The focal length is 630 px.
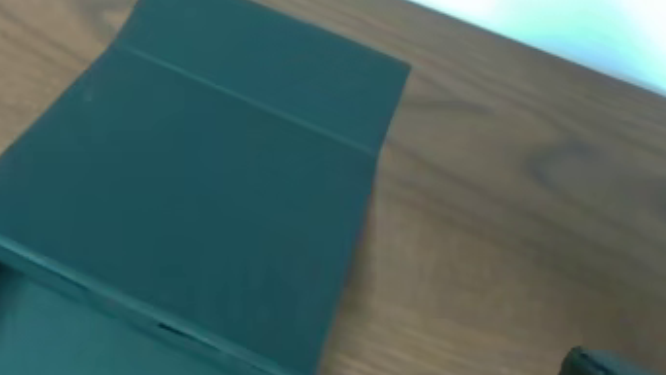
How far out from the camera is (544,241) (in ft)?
1.467

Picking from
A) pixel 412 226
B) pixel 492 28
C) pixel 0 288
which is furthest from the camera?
pixel 492 28

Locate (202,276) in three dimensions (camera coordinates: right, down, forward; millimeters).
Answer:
(-69, 47, 326)

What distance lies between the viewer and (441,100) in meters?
0.467

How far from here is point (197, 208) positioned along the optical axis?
1.164 ft

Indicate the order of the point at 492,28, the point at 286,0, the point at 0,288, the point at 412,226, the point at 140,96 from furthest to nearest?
the point at 492,28
the point at 286,0
the point at 412,226
the point at 140,96
the point at 0,288

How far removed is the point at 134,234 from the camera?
328 mm

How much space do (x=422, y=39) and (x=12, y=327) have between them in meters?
0.345

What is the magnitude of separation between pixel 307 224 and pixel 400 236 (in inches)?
3.08

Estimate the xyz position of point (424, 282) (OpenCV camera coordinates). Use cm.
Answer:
(5.7, 6.1, 42.1)

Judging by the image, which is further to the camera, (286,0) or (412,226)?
(286,0)

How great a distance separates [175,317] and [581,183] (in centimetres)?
30.4

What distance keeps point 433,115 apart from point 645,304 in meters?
0.184

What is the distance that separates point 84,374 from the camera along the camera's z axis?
14.05 inches

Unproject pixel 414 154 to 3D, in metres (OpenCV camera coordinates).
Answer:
(0.054, -0.023, 0.449)

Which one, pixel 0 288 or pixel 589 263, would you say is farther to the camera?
pixel 589 263

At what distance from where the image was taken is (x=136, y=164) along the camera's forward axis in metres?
0.362

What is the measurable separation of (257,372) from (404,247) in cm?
15.0

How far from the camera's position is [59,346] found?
0.358 meters

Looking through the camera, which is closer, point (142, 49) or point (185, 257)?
point (185, 257)

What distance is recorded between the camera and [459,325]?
0.416m

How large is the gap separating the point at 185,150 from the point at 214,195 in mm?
38

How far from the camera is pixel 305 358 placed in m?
0.315
